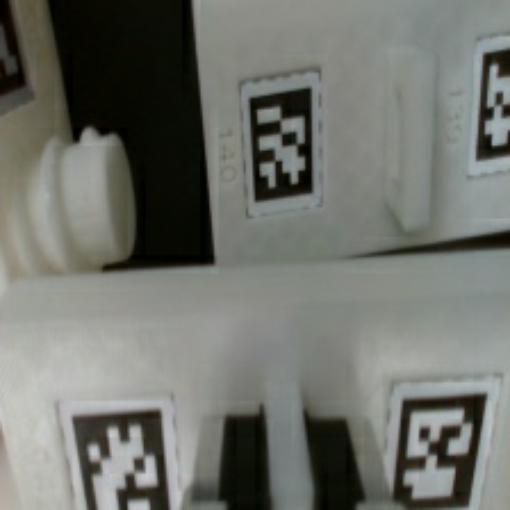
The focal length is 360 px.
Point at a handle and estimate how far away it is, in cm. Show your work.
Position in the image: (406, 137)
Edges: (385, 138), (433, 138)
Size in the image = 433 - 385 = 48 px
Physical size: about 1.5 cm
Depth = focal length * physical size / size in the image = 360 * 1.5 / 48 = 11.2 cm
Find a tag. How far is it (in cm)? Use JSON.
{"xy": [278, 137], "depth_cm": 11.7}
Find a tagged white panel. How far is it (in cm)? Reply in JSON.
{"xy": [114, 365], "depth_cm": 7.5}
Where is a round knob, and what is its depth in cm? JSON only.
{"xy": [80, 194], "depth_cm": 9.1}
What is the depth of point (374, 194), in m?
0.121
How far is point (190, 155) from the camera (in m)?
0.129
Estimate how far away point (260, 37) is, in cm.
11.1
